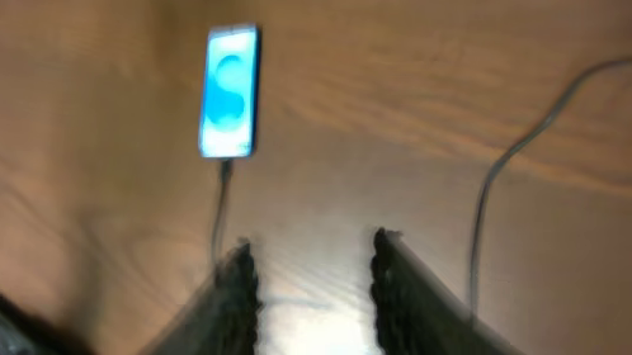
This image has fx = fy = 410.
Q1. Need the phone's length.
A. 0.581 meters
B. 0.315 meters
C. 1.071 meters
D. 0.171 meters
A1. D

Q2. What's the distance from my viewpoint to the phone?
A. 1.477 meters
B. 0.870 meters
C. 0.512 meters
D. 2.508 meters
A2. C

